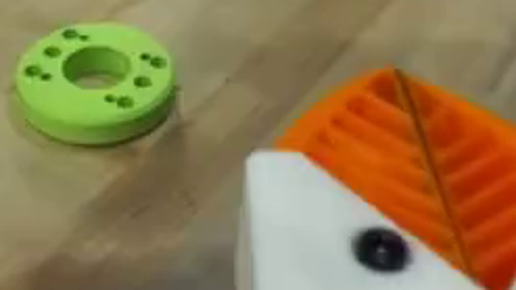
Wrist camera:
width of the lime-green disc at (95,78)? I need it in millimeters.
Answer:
85
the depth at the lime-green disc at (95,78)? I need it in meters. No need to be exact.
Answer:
0.44
